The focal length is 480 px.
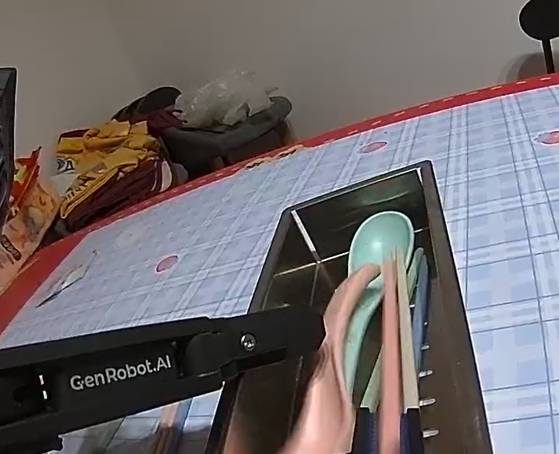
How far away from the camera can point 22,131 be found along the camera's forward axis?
103.6cm

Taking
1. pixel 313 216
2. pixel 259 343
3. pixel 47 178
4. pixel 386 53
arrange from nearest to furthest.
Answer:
pixel 259 343 → pixel 313 216 → pixel 47 178 → pixel 386 53

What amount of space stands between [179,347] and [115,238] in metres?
0.55

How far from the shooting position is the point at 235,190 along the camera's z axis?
53.9cm

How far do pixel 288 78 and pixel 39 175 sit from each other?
698mm

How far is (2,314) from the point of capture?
649mm

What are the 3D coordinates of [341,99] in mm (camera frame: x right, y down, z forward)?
(157, -349, 1277)

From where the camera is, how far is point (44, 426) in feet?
0.28

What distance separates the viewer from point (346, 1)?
3.745 feet

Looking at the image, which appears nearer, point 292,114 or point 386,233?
point 386,233

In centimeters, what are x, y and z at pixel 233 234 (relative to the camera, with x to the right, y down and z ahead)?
(-4.1, 0.6, 42.9)

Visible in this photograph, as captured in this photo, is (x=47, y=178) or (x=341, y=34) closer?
(x=47, y=178)

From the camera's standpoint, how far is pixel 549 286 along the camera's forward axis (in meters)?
0.20

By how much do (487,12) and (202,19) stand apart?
75.8 centimetres

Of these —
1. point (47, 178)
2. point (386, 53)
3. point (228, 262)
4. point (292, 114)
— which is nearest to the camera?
point (228, 262)

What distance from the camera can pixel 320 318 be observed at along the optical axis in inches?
6.94

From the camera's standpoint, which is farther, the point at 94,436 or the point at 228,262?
the point at 228,262

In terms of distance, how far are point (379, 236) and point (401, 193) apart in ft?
0.11

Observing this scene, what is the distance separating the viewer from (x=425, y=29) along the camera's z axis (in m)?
1.11

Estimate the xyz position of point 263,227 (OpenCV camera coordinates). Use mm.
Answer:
(-13, 0, 409)

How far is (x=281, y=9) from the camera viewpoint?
1204 millimetres

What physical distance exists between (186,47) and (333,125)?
49.3 centimetres

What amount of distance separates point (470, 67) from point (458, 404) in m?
1.18
